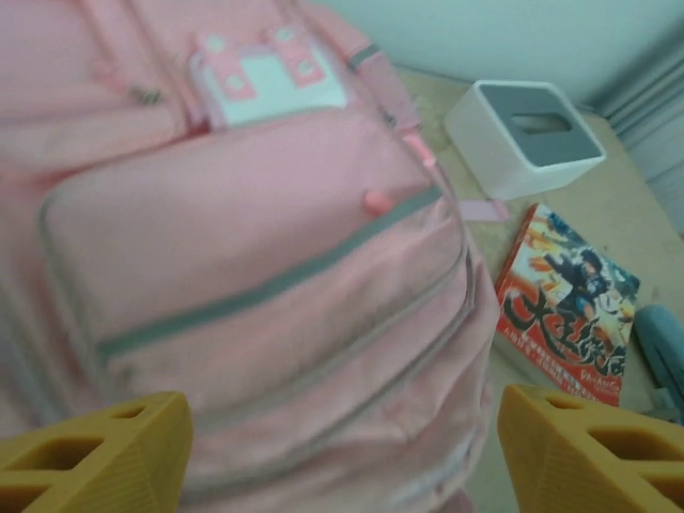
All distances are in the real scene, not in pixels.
The distance of the spot at pixel (394, 279) from the spot at pixel (224, 493) is about 13.9 centimetres.
The depth offset of the spot at pixel (167, 193) relative to the spot at pixel (78, 295) is 3.8 centimetres.
The spot at pixel (224, 493) sits 17.8 centimetres from the camera.
Measured from the camera, the closer of the spot at pixel (316, 471) and the spot at pixel (398, 345) is the spot at pixel (316, 471).
Of the spot at pixel (237, 451) and the spot at pixel (394, 279), the one with the larger depth is the spot at pixel (394, 279).
